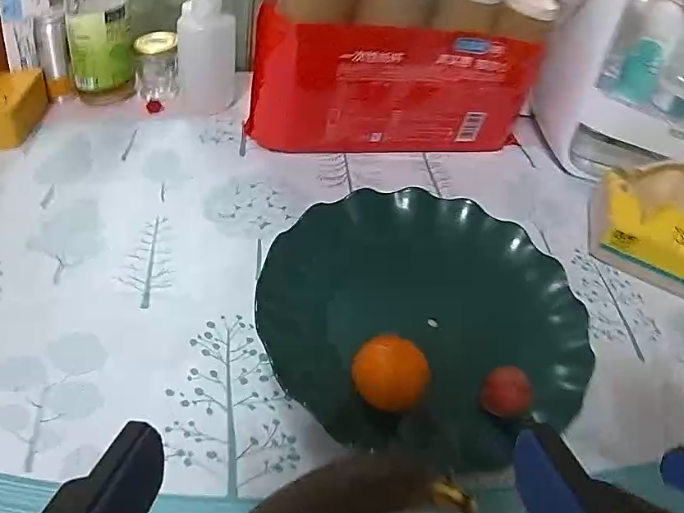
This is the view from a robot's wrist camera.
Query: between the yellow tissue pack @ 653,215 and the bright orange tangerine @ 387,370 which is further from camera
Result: The yellow tissue pack lies farther out.
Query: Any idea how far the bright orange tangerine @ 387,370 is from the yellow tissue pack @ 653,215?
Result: About 31 cm.
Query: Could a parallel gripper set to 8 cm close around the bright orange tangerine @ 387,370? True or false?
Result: true
